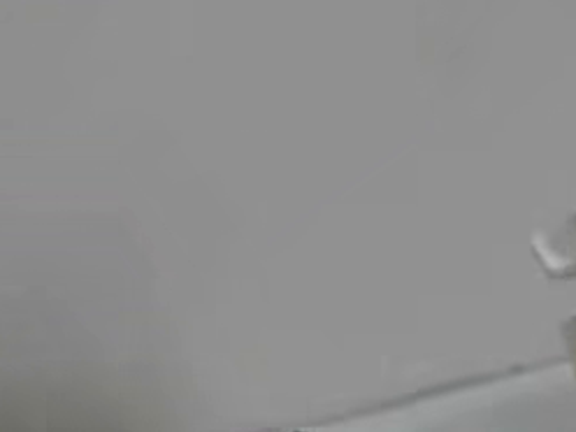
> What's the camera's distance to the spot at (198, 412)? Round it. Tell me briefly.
It's roughly 78 cm from the lens.
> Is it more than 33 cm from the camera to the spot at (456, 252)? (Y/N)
Y
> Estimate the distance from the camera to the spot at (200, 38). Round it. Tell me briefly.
About 72 cm.
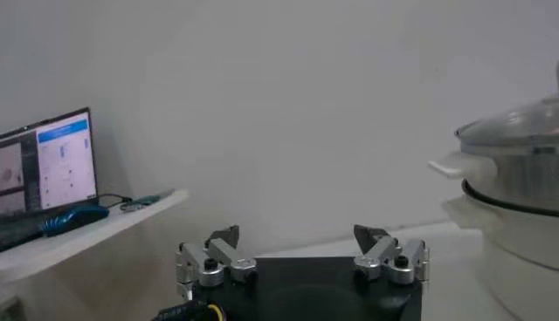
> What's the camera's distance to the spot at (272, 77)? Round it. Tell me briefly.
It's roughly 66 cm from the lens.
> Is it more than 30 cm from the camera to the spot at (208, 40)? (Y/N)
Y
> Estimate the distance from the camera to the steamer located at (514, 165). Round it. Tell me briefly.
About 26 cm.
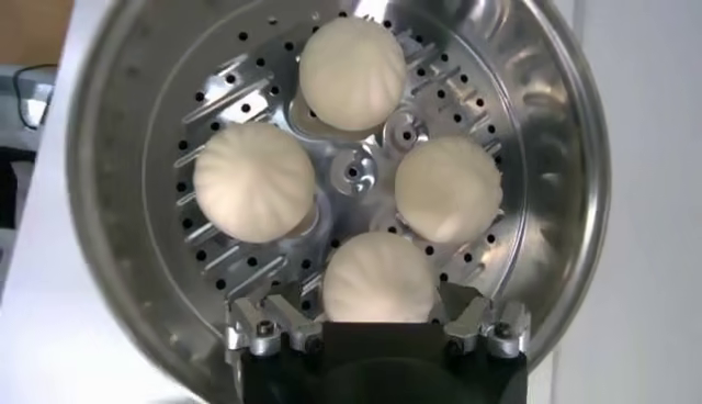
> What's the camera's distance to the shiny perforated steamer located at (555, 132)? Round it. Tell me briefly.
It's roughly 24 cm from the lens.
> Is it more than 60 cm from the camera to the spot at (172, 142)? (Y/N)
N
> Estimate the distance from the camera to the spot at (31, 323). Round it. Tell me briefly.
About 35 cm.
